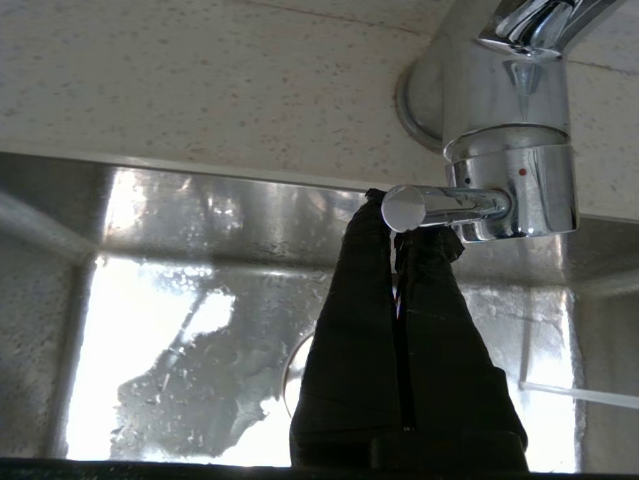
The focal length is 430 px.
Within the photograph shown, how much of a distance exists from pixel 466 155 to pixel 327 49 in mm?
108

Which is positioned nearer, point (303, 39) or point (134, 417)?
point (303, 39)

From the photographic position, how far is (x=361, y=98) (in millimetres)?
223

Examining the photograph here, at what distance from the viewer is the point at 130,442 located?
1.196 feet

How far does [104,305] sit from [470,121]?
1.112 ft

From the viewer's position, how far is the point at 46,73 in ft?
0.663

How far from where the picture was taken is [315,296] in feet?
1.334

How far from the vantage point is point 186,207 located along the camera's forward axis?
9.99 inches

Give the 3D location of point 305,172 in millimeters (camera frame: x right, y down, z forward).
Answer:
(-7, -33, 215)

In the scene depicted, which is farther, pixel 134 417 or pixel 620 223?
pixel 134 417

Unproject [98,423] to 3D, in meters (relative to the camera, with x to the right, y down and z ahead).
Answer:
(-0.180, 0.149, 0.362)

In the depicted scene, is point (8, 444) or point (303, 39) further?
point (8, 444)

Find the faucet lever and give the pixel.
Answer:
(436, 205)

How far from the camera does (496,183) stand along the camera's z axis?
0.145 metres

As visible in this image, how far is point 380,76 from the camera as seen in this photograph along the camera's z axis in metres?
0.225

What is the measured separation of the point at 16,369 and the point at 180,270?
0.133 m

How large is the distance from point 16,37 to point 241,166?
0.367ft

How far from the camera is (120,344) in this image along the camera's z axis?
37.4 cm
